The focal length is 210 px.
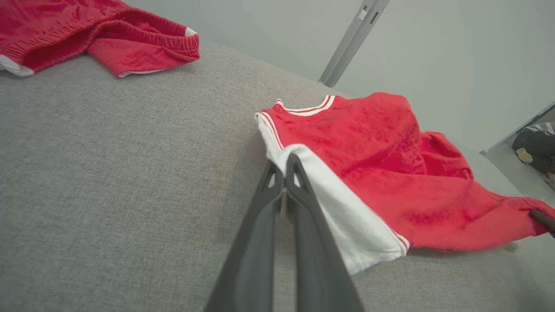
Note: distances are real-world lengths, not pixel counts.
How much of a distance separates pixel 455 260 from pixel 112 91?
38.3cm

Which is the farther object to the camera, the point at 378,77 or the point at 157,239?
the point at 378,77

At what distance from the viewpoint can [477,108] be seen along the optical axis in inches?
31.04

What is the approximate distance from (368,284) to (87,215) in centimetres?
20.6

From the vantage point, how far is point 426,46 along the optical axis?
24.53 inches

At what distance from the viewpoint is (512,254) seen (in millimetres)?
260

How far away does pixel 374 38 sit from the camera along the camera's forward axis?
612 mm

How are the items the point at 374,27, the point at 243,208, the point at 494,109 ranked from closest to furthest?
1. the point at 243,208
2. the point at 374,27
3. the point at 494,109

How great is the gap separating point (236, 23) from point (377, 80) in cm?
48.1

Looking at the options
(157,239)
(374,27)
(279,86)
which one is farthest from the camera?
(374,27)

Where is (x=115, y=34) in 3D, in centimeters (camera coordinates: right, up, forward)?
(-16.9, 12.1, 21.3)

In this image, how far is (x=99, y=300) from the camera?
10.6cm

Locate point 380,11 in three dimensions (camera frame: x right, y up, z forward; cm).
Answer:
(27.8, 37.5, 56.4)

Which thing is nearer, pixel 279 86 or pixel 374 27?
pixel 279 86

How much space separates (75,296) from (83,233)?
3.3cm

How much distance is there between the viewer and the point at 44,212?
0.388 ft

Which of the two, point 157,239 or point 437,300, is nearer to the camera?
point 157,239

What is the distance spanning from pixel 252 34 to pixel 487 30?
0.69m

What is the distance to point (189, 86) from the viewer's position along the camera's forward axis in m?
0.24

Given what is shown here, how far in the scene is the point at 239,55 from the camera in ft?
1.15

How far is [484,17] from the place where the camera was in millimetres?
560

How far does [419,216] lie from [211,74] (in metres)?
0.28

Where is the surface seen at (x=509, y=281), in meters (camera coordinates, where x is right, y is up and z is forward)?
(0.268, -0.155, 0.227)
